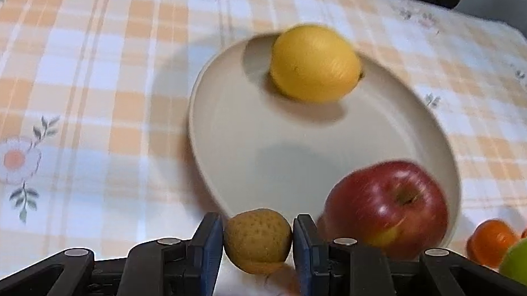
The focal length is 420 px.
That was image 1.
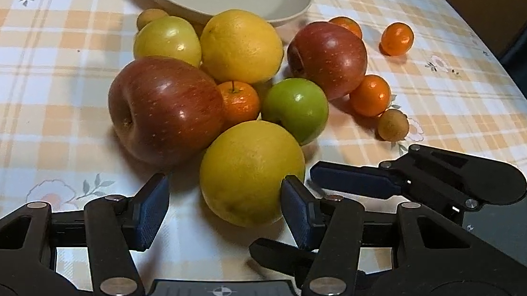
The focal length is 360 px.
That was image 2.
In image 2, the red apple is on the left.
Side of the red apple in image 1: right.
